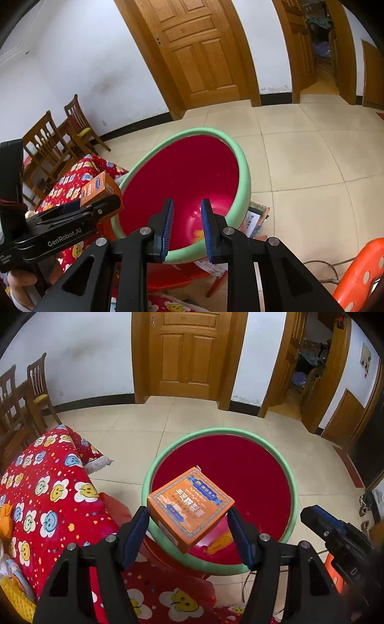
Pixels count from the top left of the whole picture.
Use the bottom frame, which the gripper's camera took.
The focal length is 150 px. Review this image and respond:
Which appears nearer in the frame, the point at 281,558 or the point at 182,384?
the point at 281,558

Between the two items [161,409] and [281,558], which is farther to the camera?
[161,409]

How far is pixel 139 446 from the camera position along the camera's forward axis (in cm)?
100.3

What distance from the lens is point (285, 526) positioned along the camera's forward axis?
6.95 inches

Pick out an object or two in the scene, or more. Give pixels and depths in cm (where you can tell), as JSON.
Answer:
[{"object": "red smiley-face cloth", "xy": [48, 504]}, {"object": "green bin", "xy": [216, 430], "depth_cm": 26.8}, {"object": "orange box", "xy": [190, 504], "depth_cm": 9.7}]

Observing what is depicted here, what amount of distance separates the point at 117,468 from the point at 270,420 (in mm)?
1600

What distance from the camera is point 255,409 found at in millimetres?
1380

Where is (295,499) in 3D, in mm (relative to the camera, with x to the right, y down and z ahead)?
(165, 45, 186)

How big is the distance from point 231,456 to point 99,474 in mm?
844

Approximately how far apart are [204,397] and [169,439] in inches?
32.20

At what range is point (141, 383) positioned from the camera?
125.6cm

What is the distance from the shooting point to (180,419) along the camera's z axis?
4.095ft

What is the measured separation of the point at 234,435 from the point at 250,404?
1.355 metres

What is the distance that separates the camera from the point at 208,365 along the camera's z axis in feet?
4.062

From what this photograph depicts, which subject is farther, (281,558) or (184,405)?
(184,405)

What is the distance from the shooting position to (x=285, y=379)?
57.54 inches

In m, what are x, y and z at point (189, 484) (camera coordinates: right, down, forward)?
(0.000, 0.010, 0.108)

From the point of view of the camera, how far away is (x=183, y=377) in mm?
1358
